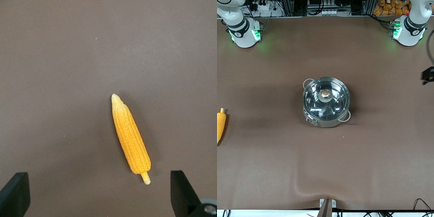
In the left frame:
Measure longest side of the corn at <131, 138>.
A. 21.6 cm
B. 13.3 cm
A.
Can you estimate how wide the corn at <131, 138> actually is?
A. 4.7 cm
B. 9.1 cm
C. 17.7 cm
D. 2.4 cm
A.
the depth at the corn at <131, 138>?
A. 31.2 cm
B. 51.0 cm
B.
